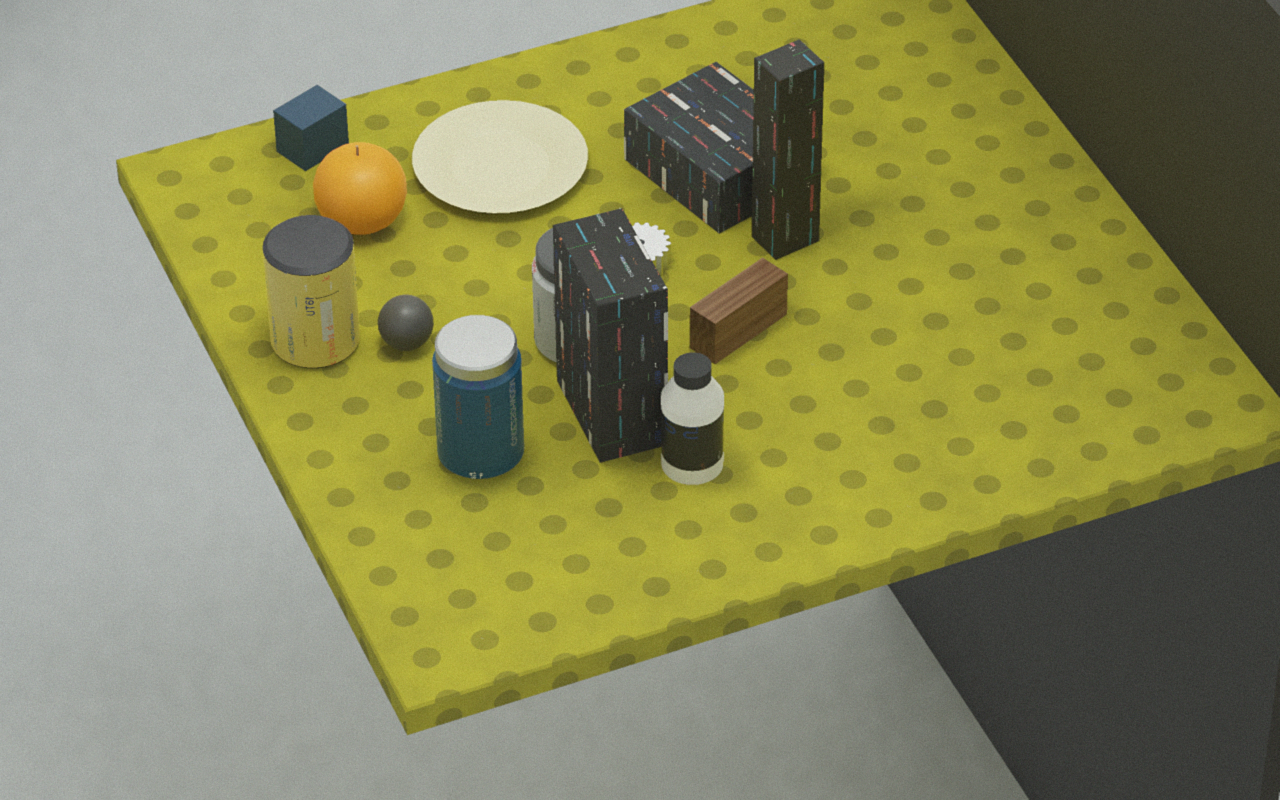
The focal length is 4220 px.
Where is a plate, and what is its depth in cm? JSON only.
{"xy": [499, 156], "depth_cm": 367.2}
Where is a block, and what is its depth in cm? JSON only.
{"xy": [738, 310], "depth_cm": 346.5}
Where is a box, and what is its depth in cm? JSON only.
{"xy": [610, 333], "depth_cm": 330.4}
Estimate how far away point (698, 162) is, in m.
3.580
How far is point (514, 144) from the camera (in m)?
3.683
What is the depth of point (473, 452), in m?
3.355
